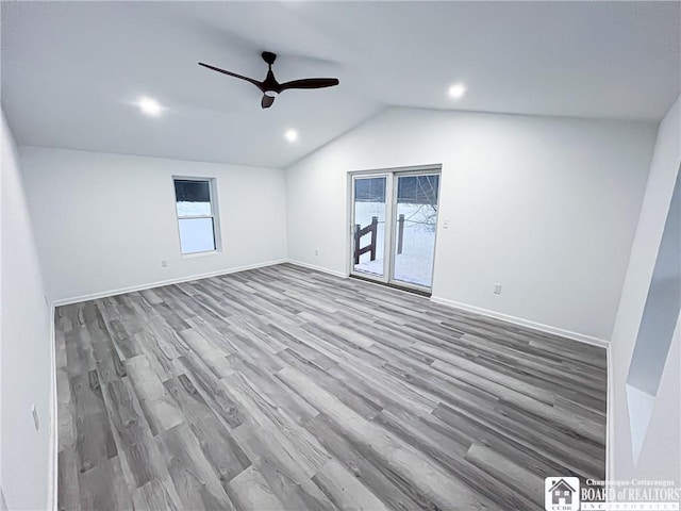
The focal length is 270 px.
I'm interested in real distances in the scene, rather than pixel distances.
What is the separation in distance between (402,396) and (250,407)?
1126 mm

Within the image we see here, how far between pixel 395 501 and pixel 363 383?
34.4 inches

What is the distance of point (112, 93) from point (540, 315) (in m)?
5.11

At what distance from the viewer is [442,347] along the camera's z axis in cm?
273

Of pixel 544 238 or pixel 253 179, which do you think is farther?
pixel 253 179

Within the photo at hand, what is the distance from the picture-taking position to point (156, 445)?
5.40 ft

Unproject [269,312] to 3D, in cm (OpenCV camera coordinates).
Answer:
(-92, 74, 355)

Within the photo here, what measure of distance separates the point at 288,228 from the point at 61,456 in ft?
16.5

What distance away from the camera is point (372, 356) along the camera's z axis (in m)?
2.58

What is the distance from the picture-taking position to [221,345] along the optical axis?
9.05 feet

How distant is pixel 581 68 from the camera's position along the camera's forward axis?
1.71 metres

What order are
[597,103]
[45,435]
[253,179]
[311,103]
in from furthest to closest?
[253,179]
[311,103]
[597,103]
[45,435]

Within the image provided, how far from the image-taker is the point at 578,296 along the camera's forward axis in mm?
2846

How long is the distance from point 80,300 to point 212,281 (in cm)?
175

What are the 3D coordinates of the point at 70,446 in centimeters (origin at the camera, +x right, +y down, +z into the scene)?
(-163, 115, 164)

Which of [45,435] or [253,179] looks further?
[253,179]

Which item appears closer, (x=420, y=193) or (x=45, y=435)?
(x=45, y=435)

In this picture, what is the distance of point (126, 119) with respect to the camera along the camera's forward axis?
3225 mm

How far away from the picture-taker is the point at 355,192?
16.1 ft

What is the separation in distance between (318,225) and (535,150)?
3.63 m

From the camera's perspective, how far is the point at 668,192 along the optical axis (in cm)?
159

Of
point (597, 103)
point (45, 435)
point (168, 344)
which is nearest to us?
point (45, 435)

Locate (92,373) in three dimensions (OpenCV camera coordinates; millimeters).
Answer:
(-2123, 1005, 2320)
